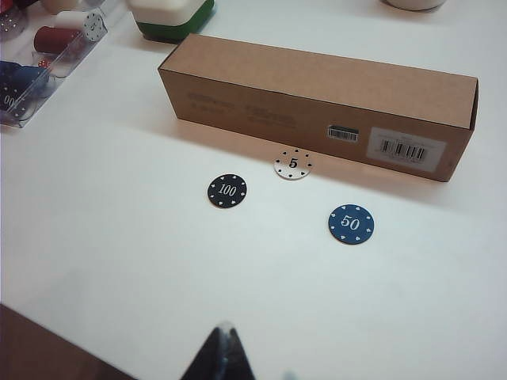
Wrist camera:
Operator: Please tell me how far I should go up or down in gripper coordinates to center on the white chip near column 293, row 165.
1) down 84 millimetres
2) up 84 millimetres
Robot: 1) down 84 millimetres
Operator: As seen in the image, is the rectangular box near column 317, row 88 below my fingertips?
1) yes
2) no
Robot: 2) no
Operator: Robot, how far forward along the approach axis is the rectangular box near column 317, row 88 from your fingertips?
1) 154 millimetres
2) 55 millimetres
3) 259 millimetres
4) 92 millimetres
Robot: 3) 259 millimetres
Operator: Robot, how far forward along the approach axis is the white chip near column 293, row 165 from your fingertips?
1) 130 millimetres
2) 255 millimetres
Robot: 2) 255 millimetres
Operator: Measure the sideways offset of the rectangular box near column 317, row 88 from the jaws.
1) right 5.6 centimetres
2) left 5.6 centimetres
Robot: 1) right 5.6 centimetres
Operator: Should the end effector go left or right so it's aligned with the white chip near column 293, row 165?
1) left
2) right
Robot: 2) right
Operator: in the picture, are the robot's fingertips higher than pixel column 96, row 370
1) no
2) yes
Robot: 2) yes
